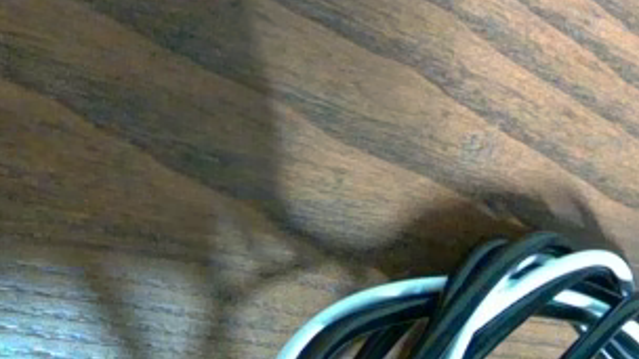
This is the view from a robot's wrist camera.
<question>What's the as-the-crow-flies distance from the surface at (162, 276) to the surface at (434, 324)?</question>
<answer>0.055m</answer>
<question>Between the surface at (434, 324) and the surface at (162, 276), which is at greater depth?</question>
<answer>The surface at (434, 324)</answer>
<question>Tell me the distance from the viewpoint to the surface at (341, 236).</question>
<answer>0.128m</answer>
<question>Could you work out the distance between the surface at (522, 59) and the surface at (341, 236)?</question>
<answer>0.051m</answer>
<question>How far away from the viewer does the surface at (352, 164) sit?</question>
<answer>0.125m</answer>
<question>the depth at the surface at (551, 61)?</question>
<answer>0.142m</answer>
<question>Give me the direct distance from the surface at (352, 164) to the surface at (368, 162).</question>
<answer>0.004m</answer>
